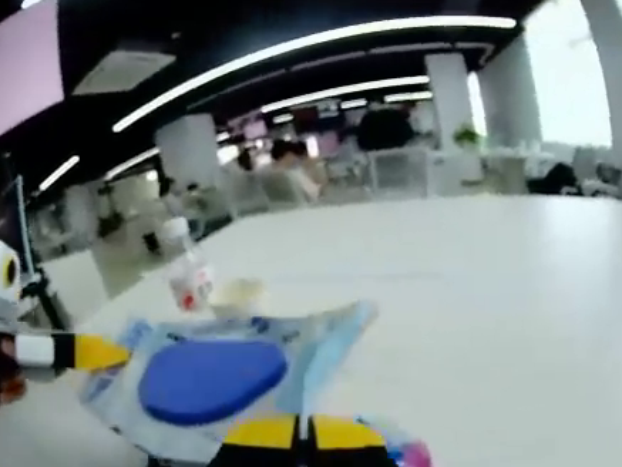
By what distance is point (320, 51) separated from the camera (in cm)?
440.2

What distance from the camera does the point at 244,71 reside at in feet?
15.604

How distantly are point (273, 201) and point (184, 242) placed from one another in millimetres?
2327

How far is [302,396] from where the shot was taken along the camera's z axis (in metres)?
0.123

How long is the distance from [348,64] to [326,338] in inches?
220.83

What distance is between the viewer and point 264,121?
342.1 centimetres

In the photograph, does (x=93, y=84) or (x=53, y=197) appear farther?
(x=53, y=197)

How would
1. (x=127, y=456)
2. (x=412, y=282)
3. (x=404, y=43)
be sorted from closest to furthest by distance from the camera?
(x=127, y=456)
(x=412, y=282)
(x=404, y=43)

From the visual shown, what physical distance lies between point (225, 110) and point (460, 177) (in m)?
4.234

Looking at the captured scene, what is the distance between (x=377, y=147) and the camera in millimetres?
2494

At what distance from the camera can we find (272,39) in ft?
11.015

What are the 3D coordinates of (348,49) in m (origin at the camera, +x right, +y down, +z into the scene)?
(0.631, -3.119, 4.352)

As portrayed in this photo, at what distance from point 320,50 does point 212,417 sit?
17.381 ft

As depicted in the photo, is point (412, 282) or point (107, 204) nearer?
point (412, 282)

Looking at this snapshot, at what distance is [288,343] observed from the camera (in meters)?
0.170

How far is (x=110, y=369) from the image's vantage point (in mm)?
175

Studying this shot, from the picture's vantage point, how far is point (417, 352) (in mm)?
296

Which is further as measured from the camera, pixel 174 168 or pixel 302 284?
pixel 174 168

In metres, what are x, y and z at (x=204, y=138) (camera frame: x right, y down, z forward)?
(-1.898, -1.780, 5.081)

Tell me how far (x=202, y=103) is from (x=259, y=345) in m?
5.988

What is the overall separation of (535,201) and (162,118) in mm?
5667

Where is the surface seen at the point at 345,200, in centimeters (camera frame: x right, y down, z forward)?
(27.4, -27.3, 241.7)

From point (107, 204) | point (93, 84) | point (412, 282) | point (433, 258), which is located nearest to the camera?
point (412, 282)
